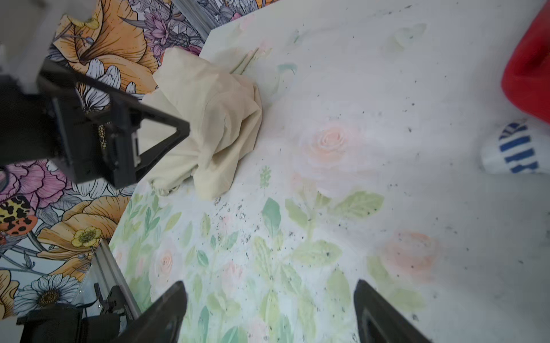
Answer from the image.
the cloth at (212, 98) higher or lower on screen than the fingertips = higher
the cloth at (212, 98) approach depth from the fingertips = 25.1 centimetres
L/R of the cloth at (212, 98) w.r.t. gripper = left
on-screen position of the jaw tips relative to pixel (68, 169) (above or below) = below
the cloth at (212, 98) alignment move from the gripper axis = left by 8.3 centimetres, up by 6.0 centimetres
